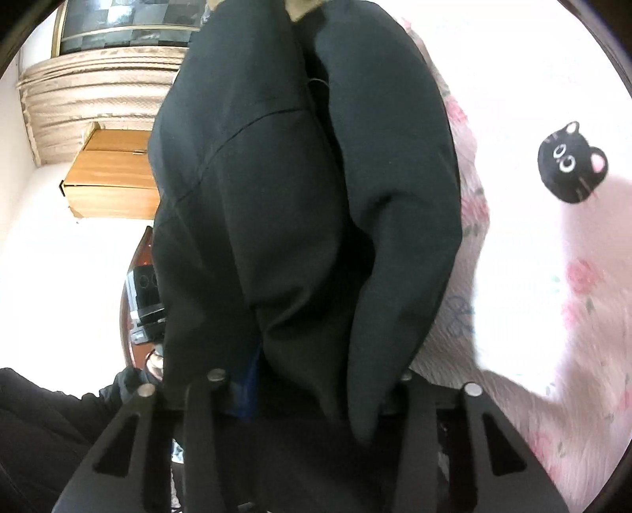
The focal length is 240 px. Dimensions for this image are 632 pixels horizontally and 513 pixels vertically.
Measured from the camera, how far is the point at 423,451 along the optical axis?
0.141ft

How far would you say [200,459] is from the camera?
4.2 centimetres
